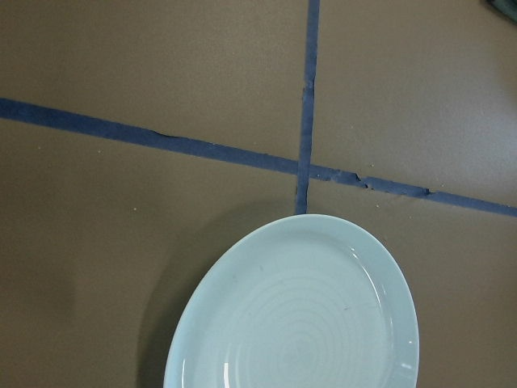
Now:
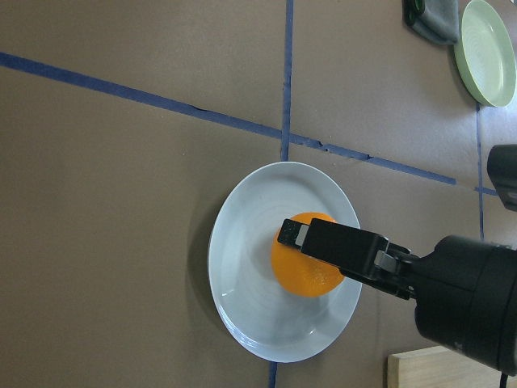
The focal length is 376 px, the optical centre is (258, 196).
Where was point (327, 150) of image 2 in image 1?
[367, 187]
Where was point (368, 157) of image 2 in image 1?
[427, 192]
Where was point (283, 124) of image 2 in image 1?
[301, 152]
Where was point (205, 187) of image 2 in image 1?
[171, 259]
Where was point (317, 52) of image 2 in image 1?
[355, 43]
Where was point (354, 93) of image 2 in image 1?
[409, 100]
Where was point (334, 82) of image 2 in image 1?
[379, 86]
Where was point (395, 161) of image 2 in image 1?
[465, 195]
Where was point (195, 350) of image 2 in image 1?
out of view
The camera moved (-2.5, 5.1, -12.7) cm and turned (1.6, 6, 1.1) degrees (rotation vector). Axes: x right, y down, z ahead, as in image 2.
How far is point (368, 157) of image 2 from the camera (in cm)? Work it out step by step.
Same point in image 1: (427, 192)
Lens distortion: small
With the camera's turn undone = (427, 192) rotated by (-1.6, -6, -1.1) degrees = (382, 200)
Disparity in y = 200 - 157 = 43 px
Pixels from centre = 200 - 196 = 4 px
Depth = (focal length * move down - pixels from centre * move ahead) / disparity = (376 * 5.1 - 4 * (-12.7)) / 43 = (1917.6 - (-50.8)) / 43 = 1968.4 / 43 = 45.8 cm
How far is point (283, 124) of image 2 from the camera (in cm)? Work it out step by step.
Same point in image 1: (301, 152)
Lens distortion: small
With the camera's turn undone = (301, 152) rotated by (-1.6, -6, -1.1) degrees = (261, 162)
Disparity in y = 162 - 124 = 38 px
Pixels from centre = 162 - 196 = -34 px
Depth = (focal length * move down - pixels from centre * move ahead) / disparity = (376 * 5.1 - (-34) * (-12.7)) / 38 = (1917.6 - 431.8) / 38 = 1485.8 / 38 = 39.1 cm
